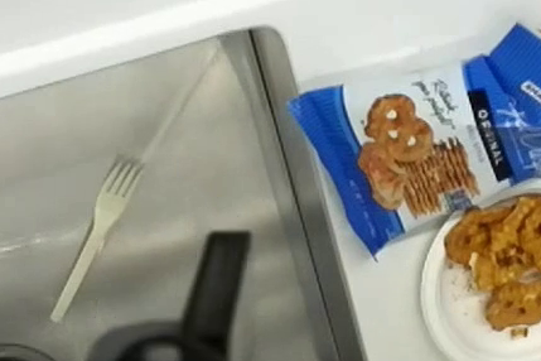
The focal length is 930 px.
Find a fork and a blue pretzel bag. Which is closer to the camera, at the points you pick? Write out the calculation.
Fork: at (124, 176), depth: about 75.2 cm
Blue pretzel bag: at (433, 134), depth: about 54.7 cm
Comparison: 54.7 < 75.2
Closer: blue pretzel bag
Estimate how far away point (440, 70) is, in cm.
55.6
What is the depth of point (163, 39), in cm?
54.4
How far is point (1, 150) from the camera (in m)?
0.721
